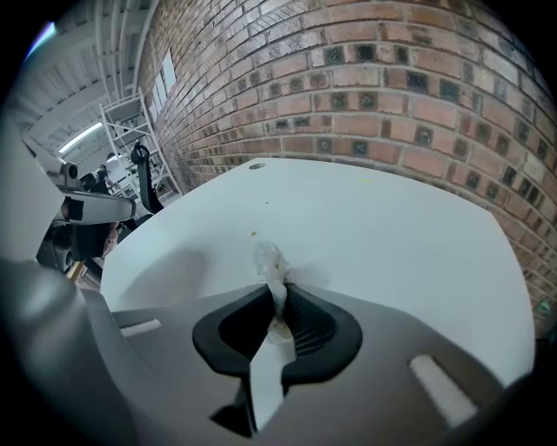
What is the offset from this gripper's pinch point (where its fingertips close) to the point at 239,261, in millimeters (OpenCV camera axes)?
(-39, -5, 35)

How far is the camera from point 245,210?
0.218m

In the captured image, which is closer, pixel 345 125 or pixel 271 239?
pixel 271 239

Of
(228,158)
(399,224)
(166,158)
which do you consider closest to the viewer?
(399,224)

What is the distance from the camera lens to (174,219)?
23.4 cm

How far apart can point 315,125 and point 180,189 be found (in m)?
2.293

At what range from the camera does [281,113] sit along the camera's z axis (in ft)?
1.136

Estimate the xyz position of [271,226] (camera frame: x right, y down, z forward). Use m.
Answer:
(-0.011, 0.010, 0.178)

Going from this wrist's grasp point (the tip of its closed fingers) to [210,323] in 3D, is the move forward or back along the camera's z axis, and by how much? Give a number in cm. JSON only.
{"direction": "back", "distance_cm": 5.4}

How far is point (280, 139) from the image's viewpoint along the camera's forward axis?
0.409m

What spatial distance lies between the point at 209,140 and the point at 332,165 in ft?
2.326

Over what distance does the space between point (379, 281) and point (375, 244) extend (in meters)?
0.047

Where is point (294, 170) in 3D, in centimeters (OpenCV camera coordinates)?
(3.8, -13.0, 32.9)

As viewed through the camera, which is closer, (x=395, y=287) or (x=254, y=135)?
(x=395, y=287)

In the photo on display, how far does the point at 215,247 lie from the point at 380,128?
41.8 cm

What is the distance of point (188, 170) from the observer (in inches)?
43.74

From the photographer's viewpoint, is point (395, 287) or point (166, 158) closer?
point (395, 287)

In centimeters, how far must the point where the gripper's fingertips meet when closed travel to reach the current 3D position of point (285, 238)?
6.2

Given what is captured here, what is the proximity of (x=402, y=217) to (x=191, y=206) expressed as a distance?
0.405m

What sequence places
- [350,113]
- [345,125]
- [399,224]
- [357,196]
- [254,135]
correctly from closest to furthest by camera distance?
[399,224] → [357,196] → [350,113] → [345,125] → [254,135]

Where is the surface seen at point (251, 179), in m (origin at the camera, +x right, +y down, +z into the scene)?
(-0.075, -0.106, 0.326)

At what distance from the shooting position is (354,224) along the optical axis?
15.9cm

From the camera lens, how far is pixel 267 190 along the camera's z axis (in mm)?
263

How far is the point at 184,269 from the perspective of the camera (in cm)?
14.0

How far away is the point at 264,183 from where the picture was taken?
292mm

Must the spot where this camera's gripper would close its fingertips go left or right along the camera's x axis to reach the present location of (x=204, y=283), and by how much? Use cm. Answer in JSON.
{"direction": "left", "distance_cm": 7.5}

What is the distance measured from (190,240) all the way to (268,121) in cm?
43.8
